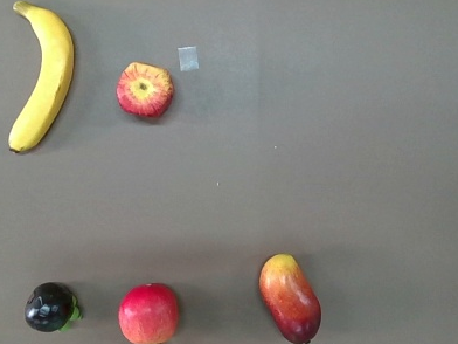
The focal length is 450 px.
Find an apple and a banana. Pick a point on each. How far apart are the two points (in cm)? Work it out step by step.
Apple: at (145, 91), depth ≈ 54.1 cm
Banana: at (47, 77), depth ≈ 56.4 cm
Gap in the image plane ≈ 12.8 cm
Depth gap = 56.4 - 54.1 = 2.3 cm
Distance = √(gap in the image plane² + depth gap²) = √(12.8² + 2.3²) = 13.0 cm
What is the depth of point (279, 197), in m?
0.609
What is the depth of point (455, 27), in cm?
58.4
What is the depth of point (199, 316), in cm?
62.7
